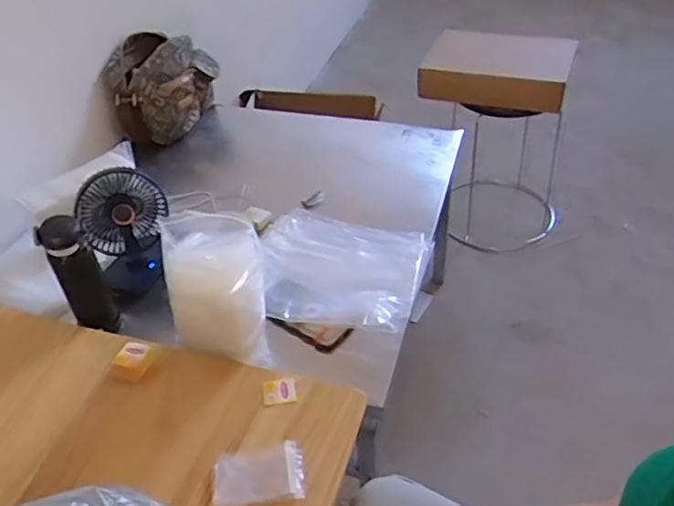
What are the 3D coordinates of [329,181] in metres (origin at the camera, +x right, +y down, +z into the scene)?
(-0.020, -0.183, 1.556)

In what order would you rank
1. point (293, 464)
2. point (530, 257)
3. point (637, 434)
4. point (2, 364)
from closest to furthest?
1. point (293, 464)
2. point (2, 364)
3. point (637, 434)
4. point (530, 257)

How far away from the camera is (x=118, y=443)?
79.6 centimetres

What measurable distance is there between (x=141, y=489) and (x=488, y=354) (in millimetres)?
1030

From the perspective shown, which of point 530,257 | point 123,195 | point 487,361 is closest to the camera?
point 123,195

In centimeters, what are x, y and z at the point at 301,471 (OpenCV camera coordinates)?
(-4.3, 26.6, 74.0)

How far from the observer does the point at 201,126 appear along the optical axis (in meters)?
1.54

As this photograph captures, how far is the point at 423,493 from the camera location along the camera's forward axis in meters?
0.73

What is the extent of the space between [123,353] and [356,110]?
1.24 m

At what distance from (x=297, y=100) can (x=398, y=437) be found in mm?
984

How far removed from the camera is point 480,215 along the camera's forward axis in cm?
188.3

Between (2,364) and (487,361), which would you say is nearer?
(2,364)

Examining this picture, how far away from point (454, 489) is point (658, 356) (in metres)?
0.59

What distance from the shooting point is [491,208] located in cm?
190.9

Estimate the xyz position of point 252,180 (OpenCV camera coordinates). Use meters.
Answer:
(-0.218, -0.187, 1.572)

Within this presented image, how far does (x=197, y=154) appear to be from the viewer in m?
1.52

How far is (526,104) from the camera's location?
1.53 m

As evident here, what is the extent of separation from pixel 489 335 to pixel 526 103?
0.60m

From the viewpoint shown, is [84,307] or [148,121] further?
[148,121]

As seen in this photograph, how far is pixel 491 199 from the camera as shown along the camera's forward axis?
1.95m

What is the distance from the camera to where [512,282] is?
5.506 ft

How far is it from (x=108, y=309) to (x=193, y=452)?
321 millimetres

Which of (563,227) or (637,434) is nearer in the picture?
(637,434)
